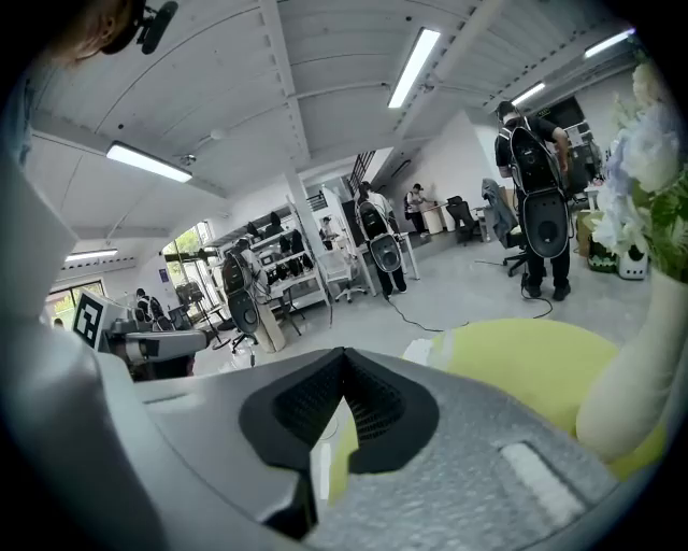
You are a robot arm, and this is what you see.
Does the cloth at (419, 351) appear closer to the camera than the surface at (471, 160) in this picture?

Yes

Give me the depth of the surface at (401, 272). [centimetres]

212 centimeters

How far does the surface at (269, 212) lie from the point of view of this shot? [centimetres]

238 centimeters

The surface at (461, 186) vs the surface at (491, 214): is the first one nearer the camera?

No

